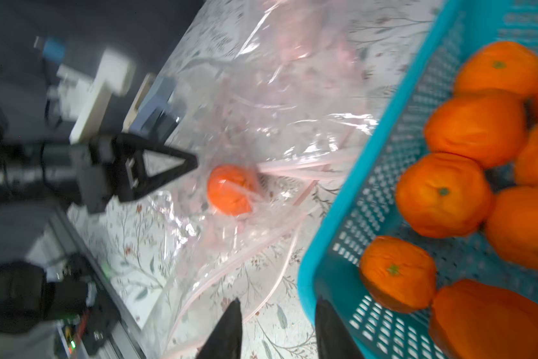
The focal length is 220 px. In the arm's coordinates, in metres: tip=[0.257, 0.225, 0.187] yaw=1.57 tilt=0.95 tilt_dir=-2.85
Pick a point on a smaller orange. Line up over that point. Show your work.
Smaller orange: at (397, 266)
Where the gripper would land: (340, 303)
Gap right in the image ≈ 0.060 m
Gap up in the image ≈ 0.029 m
Image right, in the arm's axes = (cos(yaw), sin(yaw)) = (cos(1.57), sin(1.57)) = (0.001, 1.000)
Image up, in the arm's axes = (-sin(yaw), cos(yaw)) = (-1.000, 0.001)
Move = gap right · image right + gap up · image up = 0.060 · (0.001, 1.000) + 0.029 · (-1.000, 0.001) = (-0.029, 0.060) m
Goal = tip + move = (0.257, 0.225) + (-0.029, 0.060) = (0.228, 0.285) m
Distance to move = √((-0.029)² + 0.060²) = 0.067 m
Already lined up (within 0.02 m)? 0.067 ≥ 0.02, so no
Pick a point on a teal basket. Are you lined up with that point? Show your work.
Teal basket: at (392, 336)
Where the gripper would land: (340, 303)
Gap right in the image ≈ 0.047 m
Gap up in the image ≈ -0.021 m
Image right, in the arm's axes = (cos(yaw), sin(yaw)) = (cos(1.57), sin(1.57)) = (0.001, 1.000)
Image up, in the arm's axes = (-sin(yaw), cos(yaw)) = (-1.000, 0.001)
Move = gap right · image right + gap up · image up = 0.047 · (0.001, 1.000) + (-0.021) · (-1.000, 0.001) = (0.021, 0.047) m
Goal = tip + move = (0.257, 0.225) + (0.021, 0.047) = (0.278, 0.272) m
Distance to move = √(0.021² + 0.047²) = 0.051 m
Lined up (within 0.02 m)? 0.051 ≥ 0.02, so no
